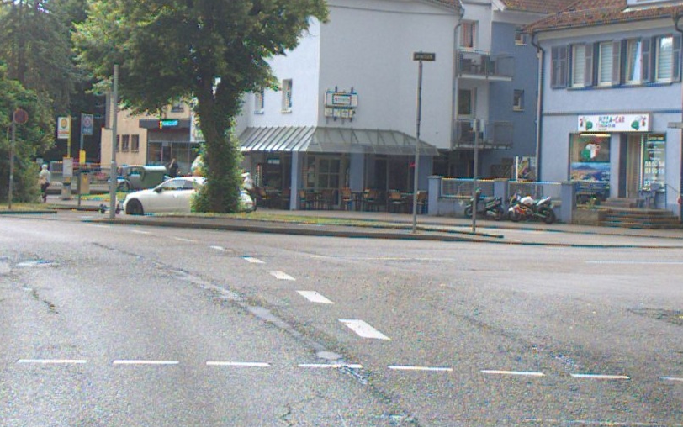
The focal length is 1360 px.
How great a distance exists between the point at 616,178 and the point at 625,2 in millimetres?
6514

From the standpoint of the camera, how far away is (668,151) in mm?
48626

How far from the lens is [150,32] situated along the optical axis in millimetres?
37786

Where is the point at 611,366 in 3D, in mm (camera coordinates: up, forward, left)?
(-1184, 11145, -2187)

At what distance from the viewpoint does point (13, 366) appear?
32.4 ft

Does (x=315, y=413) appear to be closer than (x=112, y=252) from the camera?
Yes

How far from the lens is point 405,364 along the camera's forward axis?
34.5 feet

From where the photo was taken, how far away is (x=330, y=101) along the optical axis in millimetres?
56395

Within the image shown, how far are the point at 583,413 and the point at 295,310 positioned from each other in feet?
19.0

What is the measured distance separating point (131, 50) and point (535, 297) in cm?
2195

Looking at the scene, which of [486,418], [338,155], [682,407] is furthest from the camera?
[338,155]

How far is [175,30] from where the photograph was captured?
37.3 meters

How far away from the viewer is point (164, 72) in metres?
36.7

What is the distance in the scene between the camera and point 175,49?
36.9 meters

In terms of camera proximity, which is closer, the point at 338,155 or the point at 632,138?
the point at 632,138

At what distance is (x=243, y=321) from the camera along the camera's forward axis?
12.9 metres

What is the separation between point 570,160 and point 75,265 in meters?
36.5

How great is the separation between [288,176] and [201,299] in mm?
48510

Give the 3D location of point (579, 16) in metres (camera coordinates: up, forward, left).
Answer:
(7.33, 53.00, -9.32)

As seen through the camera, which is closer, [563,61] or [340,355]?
[340,355]

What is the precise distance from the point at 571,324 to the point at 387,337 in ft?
9.49

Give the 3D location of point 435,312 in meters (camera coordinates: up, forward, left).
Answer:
(-1.02, 14.85, -1.02)

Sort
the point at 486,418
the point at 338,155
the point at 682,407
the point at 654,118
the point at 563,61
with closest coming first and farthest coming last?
the point at 486,418, the point at 682,407, the point at 654,118, the point at 563,61, the point at 338,155
